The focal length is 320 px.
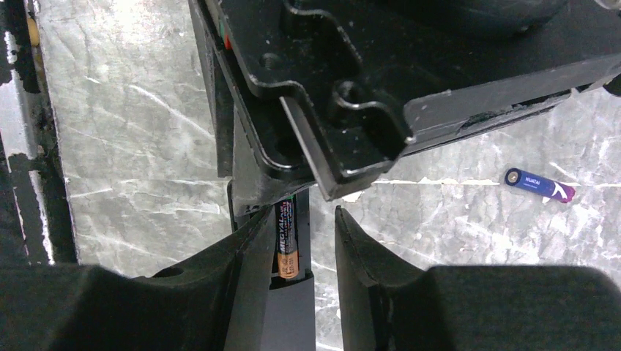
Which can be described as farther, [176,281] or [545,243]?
[545,243]

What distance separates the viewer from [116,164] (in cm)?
13.7

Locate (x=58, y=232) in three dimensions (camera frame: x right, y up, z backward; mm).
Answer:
(-116, -26, -142)

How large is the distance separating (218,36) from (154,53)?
7.6 centimetres

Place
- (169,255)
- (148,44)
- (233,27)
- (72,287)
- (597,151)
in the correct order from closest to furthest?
(72,287)
(233,27)
(148,44)
(169,255)
(597,151)

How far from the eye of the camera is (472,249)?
193 millimetres

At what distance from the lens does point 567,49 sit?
0.06 m

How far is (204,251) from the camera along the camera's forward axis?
0.301 feet

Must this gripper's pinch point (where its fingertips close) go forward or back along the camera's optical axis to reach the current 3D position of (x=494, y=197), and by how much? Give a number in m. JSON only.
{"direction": "forward", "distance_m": 0.034}

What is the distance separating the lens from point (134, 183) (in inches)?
5.57

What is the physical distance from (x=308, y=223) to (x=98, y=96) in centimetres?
10.7

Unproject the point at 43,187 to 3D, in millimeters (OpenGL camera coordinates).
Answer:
(-117, -6, -134)

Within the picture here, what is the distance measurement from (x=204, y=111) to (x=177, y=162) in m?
0.03

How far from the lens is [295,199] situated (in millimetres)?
150

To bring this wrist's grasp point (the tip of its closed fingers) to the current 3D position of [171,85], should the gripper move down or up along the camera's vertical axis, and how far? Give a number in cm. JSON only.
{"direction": "up", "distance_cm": 5.6}

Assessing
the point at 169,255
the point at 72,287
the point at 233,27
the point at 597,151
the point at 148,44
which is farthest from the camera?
the point at 597,151

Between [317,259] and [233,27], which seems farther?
[317,259]

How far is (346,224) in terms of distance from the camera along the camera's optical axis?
0.12 meters

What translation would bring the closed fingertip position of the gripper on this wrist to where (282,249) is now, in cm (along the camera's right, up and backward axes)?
(-1.1, -1.8, -0.3)

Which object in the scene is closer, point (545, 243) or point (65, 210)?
point (65, 210)

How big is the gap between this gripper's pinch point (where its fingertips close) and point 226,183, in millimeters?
39

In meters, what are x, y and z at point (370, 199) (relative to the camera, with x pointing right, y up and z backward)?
(0.029, -0.013, -0.168)

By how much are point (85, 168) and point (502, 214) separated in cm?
21.9

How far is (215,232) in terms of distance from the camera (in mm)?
157

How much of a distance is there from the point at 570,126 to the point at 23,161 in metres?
0.27

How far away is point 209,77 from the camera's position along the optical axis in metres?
0.10

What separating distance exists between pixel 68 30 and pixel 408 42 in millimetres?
131
